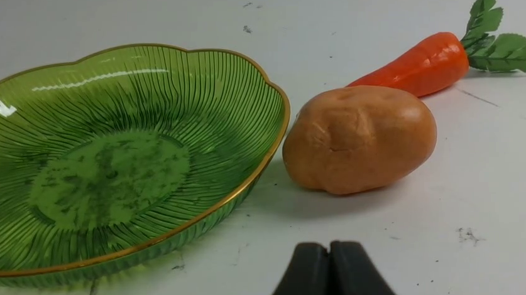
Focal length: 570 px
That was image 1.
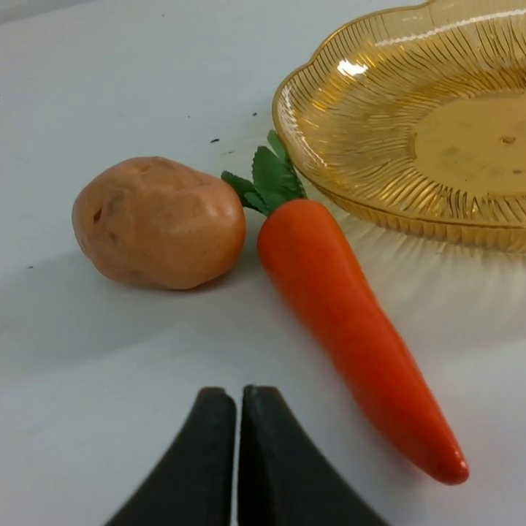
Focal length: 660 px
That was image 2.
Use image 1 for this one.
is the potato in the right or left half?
right
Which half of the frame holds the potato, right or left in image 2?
left
